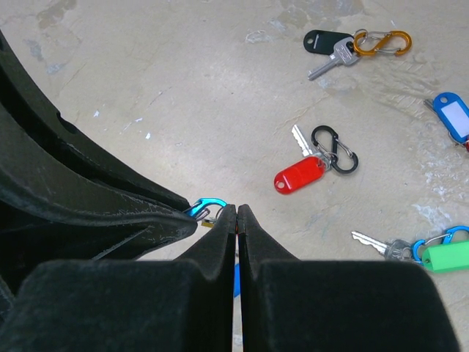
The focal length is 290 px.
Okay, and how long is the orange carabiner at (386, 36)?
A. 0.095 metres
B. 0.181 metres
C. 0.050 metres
C. 0.050 metres
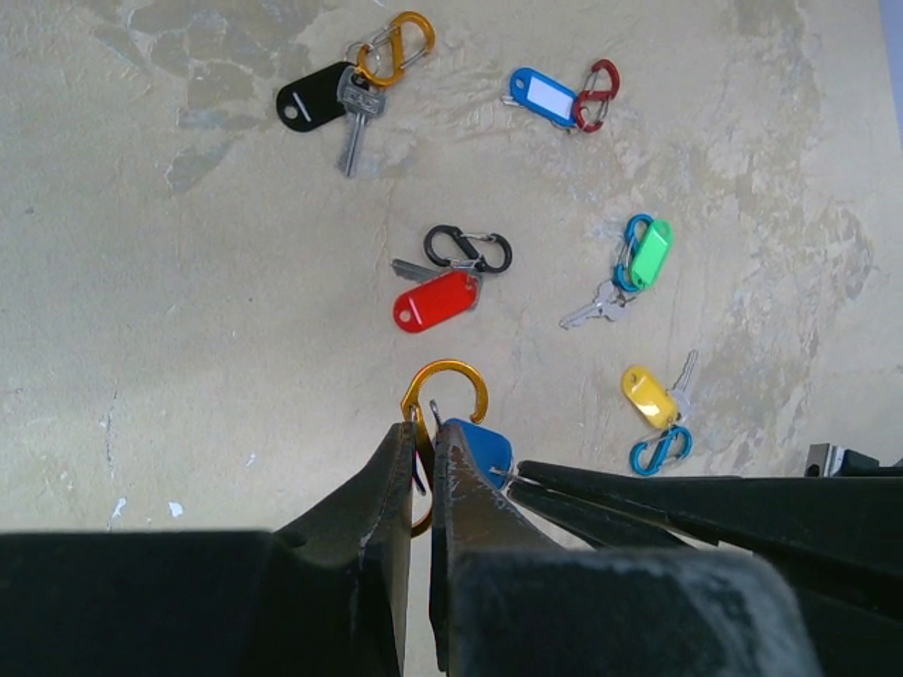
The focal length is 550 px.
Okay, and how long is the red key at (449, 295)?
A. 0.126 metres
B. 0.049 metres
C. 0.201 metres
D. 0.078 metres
B. 0.049 metres
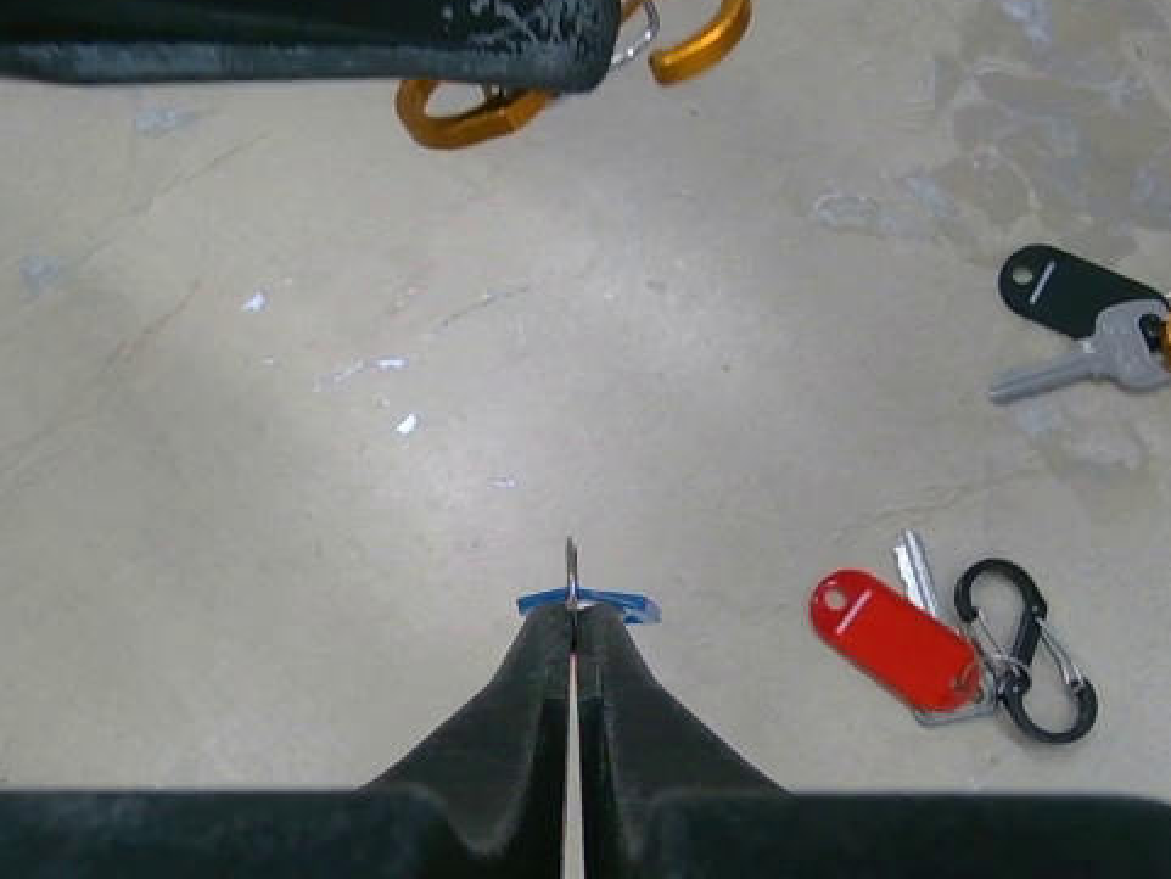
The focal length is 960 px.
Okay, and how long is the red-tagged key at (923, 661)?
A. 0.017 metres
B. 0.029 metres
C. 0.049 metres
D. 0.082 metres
C. 0.049 metres
